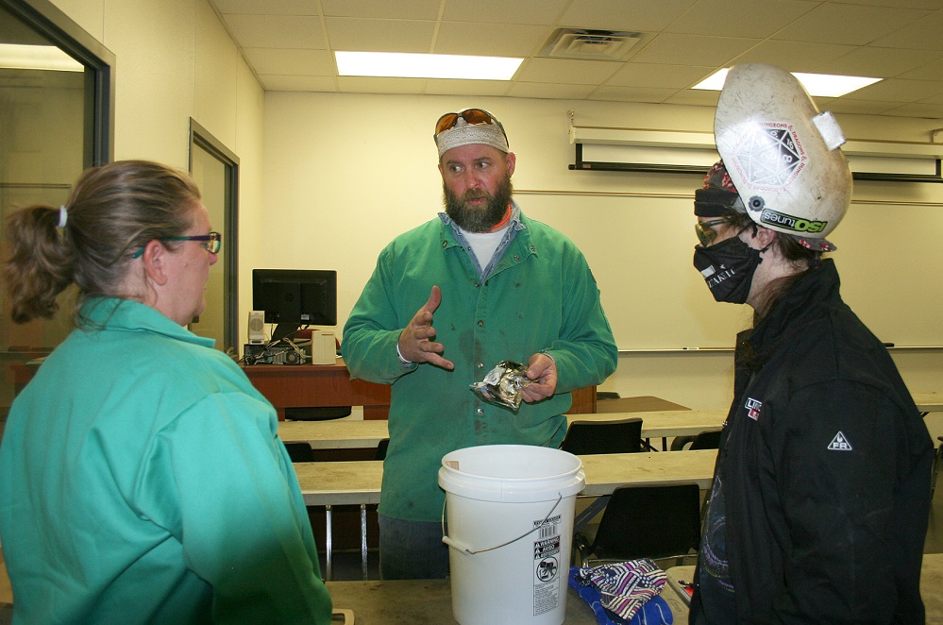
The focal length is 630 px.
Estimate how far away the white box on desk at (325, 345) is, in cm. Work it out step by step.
Edge pixels: (324, 329), (324, 365)
Actual size: about 25.4 cm
Size in the image = 365 - 329 = 36 px
Distance = focal length * actual size / size in the image = 630 * 25.4 / 36 = 444.5 cm
